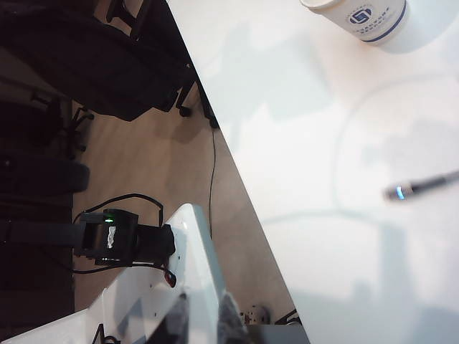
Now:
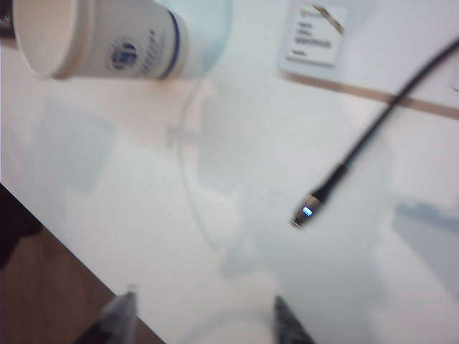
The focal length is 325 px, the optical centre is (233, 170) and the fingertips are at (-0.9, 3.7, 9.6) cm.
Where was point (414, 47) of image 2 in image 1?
out of view
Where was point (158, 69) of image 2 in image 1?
[372, 34]
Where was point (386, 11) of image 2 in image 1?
out of view
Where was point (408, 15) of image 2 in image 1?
out of view
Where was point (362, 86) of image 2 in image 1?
out of view
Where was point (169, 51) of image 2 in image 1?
[388, 26]
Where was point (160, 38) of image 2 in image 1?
[389, 15]
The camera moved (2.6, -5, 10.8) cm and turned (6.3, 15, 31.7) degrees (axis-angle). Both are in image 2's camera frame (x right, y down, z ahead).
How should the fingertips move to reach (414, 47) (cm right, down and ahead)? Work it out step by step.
Same point in image 1: out of view, so can't triangulate
Estimated depth ≈ 15.9 cm
Right of the camera = (x - centre x) · depth / focal length = (414 - 233) · 15.9 / 325 = 8.9 cm
Down from the camera = (y - centre y) · depth / focal length = (47 - 170) · 15.9 / 325 = -6.0 cm
From the fingertips = (right, down, depth) - fingertips = (8.9, -6.0, 15.9) - (-0.9, 3.7, 9.6) = (9.8, -9.7, 6.3) cm
If I closed now, would that point be between the fingertips? no
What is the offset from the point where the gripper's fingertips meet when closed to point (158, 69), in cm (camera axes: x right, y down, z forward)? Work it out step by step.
Same point in image 1: (372, 34)
Lens distortion: small
Without the rotation = (372, 34) rotated by (-6.3, -15, -31.7) degrees = (207, 52)
Disparity in x = 207 - 158 = 49 px
Pixels from centre = 207 - 233 = -26 px
Depth = (focal length · move right - pixels from centre · move ahead) / disparity = (325 · 2.6 - (-26) · 10.8) / 49 = (845 - (-280.8)) / 49 = 1125.8 / 49 = 23.0 cm
Right of the camera = (x - centre x) · depth / focal length = (158 - 233) · 23.0 / 325 = -5.3 cm
Down from the camera = (y - centre y) · depth / focal length = (69 - 170) · 23.0 / 325 = -7.1 cm
From the fingertips = (right, down, depth) - fingertips = (-5.3, -7.1, 23.0) - (-0.9, 3.7, 9.6) = (-4.4, -10.8, 13.4) cm
If I closed now, would that point be between the fingertips? no
